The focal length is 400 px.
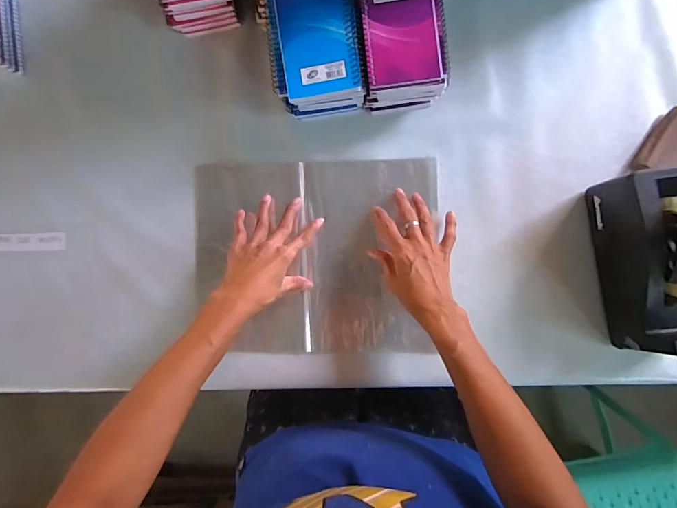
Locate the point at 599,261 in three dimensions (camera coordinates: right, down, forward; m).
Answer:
(0.327, 0.009, 0.525)

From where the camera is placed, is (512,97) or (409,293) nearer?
(409,293)

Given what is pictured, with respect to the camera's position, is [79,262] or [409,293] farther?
[79,262]

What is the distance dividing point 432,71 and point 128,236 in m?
0.47

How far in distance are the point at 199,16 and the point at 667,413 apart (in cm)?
193.4

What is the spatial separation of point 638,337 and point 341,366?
34.7 cm

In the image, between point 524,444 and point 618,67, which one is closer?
point 524,444

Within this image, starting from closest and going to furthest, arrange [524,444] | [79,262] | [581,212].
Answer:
[524,444], [581,212], [79,262]

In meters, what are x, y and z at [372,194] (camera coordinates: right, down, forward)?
(0.044, -0.080, 0.539)

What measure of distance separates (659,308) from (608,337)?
3.06 inches

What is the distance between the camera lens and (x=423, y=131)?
549 mm

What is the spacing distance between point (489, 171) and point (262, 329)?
404mm

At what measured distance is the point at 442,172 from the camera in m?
0.54

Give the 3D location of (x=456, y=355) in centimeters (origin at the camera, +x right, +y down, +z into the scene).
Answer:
(12.1, 10.4, 42.6)

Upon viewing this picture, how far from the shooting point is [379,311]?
0.54 meters

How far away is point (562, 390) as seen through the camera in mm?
1418

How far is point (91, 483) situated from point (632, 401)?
187.3cm

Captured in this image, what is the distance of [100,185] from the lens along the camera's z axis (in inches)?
23.17

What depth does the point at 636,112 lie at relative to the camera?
21.33 inches

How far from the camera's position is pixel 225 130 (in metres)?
0.56

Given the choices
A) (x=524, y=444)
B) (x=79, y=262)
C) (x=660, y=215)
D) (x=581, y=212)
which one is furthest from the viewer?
(x=79, y=262)

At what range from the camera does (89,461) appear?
0.33 meters

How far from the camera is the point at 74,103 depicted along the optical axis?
0.57m
